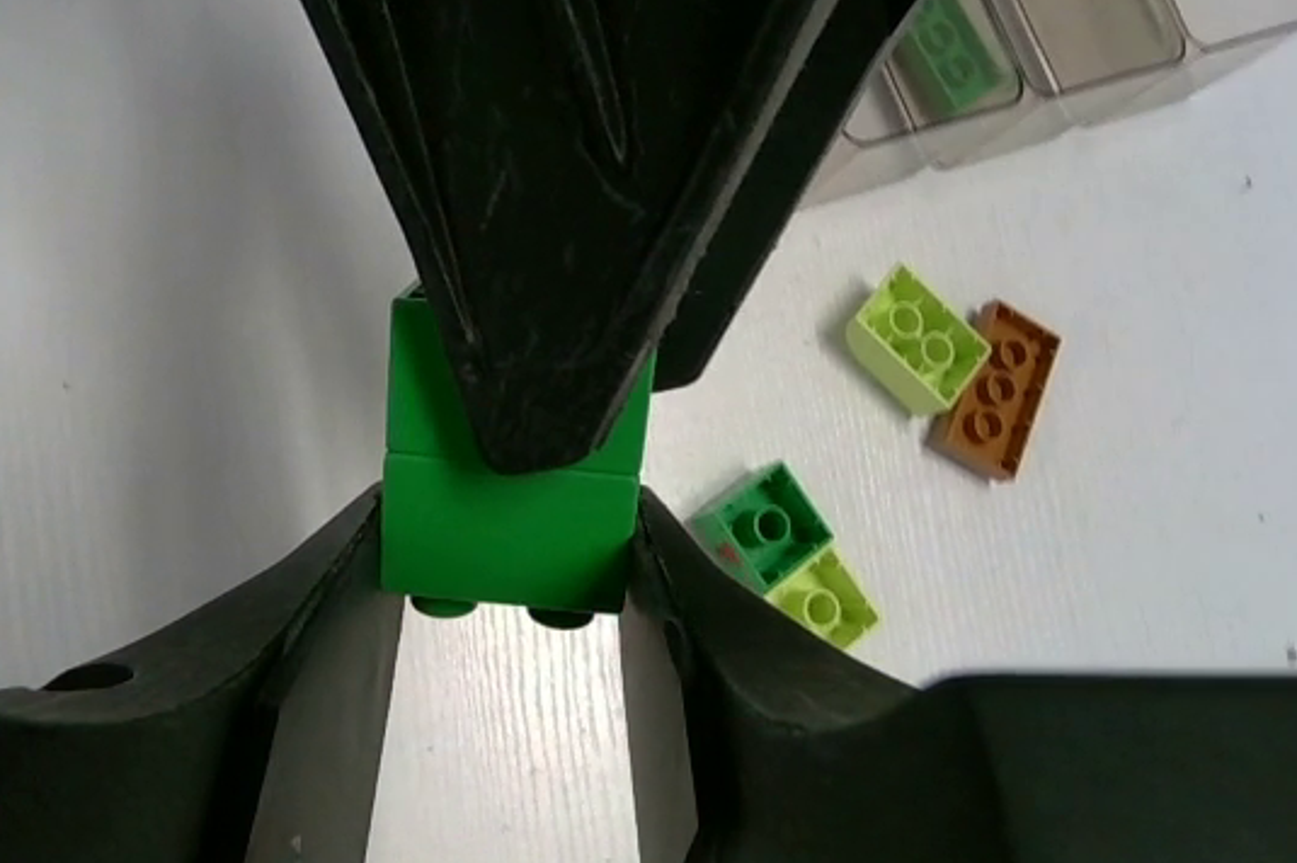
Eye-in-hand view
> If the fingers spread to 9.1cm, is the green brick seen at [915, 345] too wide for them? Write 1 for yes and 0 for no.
0
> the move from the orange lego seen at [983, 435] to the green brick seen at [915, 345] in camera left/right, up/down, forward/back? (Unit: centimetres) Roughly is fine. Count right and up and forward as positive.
-3, 3, -1
